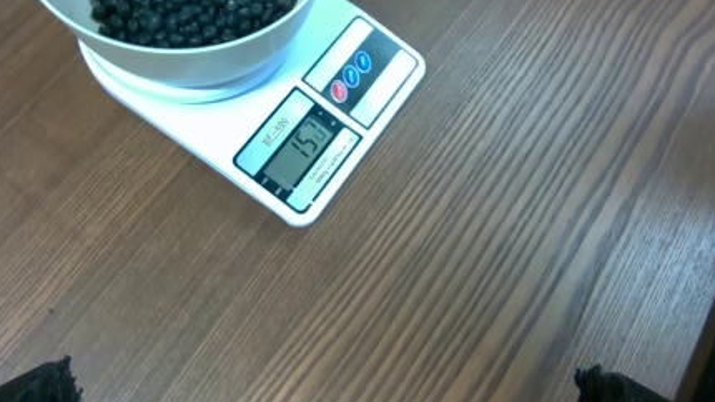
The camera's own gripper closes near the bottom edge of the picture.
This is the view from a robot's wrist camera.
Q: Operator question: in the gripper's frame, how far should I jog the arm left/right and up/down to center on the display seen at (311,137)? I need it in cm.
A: 1.9 centimeters to the left; 4.0 centimeters down
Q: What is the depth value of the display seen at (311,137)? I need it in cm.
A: 34.3 centimeters
